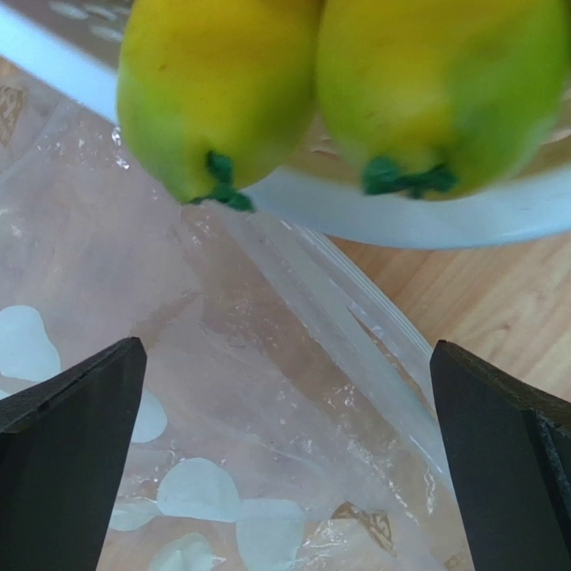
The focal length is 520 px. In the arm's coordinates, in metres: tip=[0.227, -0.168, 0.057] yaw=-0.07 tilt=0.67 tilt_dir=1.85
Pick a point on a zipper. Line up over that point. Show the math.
Zipper: pixel (362, 335)
Going straight down, the gripper lands at: (322, 310)
Error right in the image ≈ 0.015 m
Error up in the image ≈ -0.009 m
Image right, in the arm's axes = (cos(yaw), sin(yaw)) = (cos(-0.07), sin(-0.07)) = (0.998, -0.070)
Image up, in the arm's axes = (-sin(yaw), cos(yaw)) = (0.070, 0.998)
Move = error right × image right + error up × image up = 0.015 × (0.998, -0.070) + (-0.009) × (0.070, 0.998) = (0.014, -0.010) m
New position = tip + move = (0.227, -0.168) + (0.014, -0.010) = (0.241, -0.178) m
Distance to move = √(0.014² + (-0.010)²) = 0.017 m
Lined up already (within 0.02 m)? 0.017 < 0.02, so yes
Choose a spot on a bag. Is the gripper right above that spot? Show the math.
Bag: pixel (61, 334)
Going straight down, the gripper lands at: (322, 310)
Error right in the image ≈ -0.110 m
Error up in the image ≈ -0.017 m
Image right, in the arm's axes = (cos(yaw), sin(yaw)) = (cos(-0.07), sin(-0.07)) = (0.998, -0.070)
Image up, in the arm's axes = (-sin(yaw), cos(yaw)) = (0.070, 0.998)
Move = error right × image right + error up × image up = -0.110 × (0.998, -0.070) + (-0.017) × (0.070, 0.998) = (-0.111, -0.009) m
New position = tip + move = (0.227, -0.168) + (-0.111, -0.009) = (0.116, -0.177) m
Distance to move = √((-0.111)² + (-0.009)²) = 0.111 m
Lined up (within 0.02 m)? 0.111 ≥ 0.02, so no
